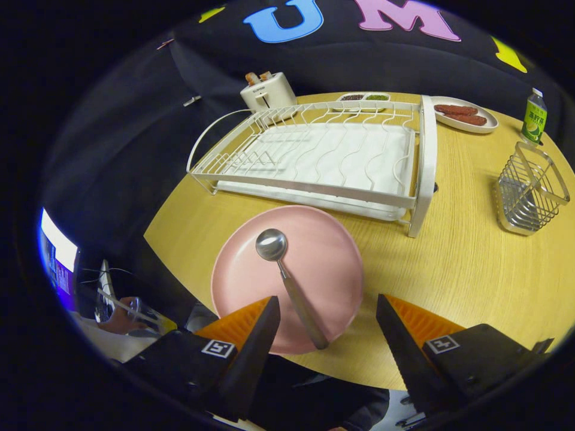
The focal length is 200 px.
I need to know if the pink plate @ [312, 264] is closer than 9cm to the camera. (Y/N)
N
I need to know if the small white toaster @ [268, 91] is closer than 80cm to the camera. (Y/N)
Y
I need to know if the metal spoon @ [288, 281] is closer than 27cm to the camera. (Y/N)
Y
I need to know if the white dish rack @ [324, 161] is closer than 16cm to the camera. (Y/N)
N
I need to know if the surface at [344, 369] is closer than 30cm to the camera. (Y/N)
Y
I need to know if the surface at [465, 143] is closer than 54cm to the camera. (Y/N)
Y
